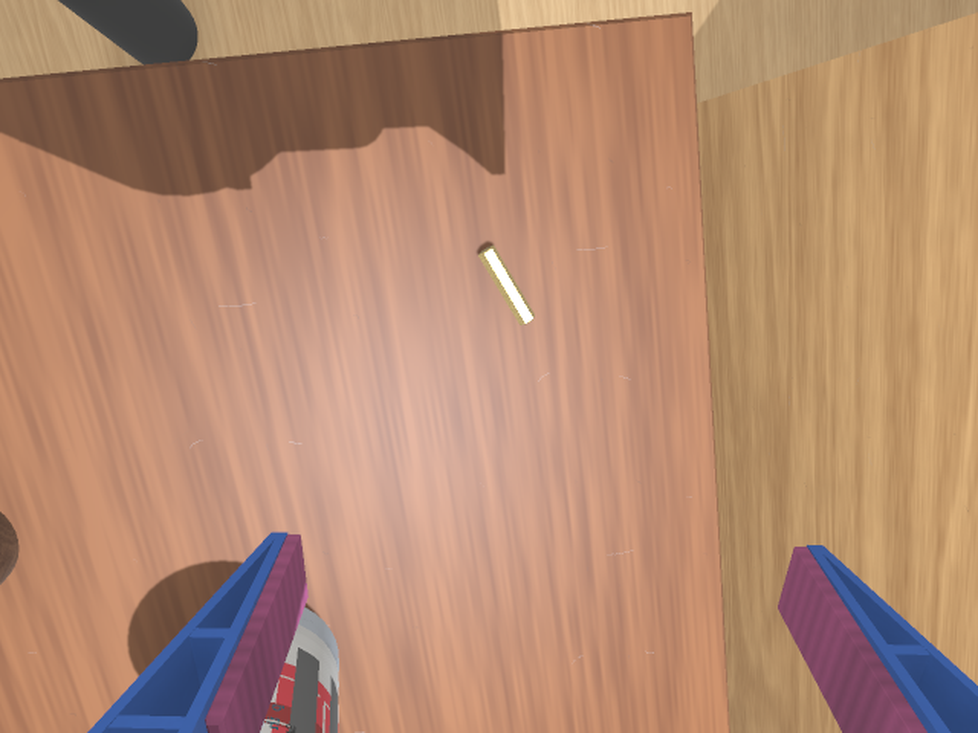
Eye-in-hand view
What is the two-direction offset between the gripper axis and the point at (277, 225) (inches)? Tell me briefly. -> 3.8 inches left and 0.7 inches up.
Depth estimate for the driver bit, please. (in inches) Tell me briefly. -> Maybe 11.0 inches.
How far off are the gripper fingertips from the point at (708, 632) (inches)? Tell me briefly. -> About 11.5 inches from the point at (708, 632).
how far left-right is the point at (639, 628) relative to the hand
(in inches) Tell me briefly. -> Should be 2.7 inches right.
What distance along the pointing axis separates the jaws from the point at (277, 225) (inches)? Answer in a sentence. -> The point at (277, 225) is 7.0 inches ahead.
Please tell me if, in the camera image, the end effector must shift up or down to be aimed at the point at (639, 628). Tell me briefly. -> Should be down.
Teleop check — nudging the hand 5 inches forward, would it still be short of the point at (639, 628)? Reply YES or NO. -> YES
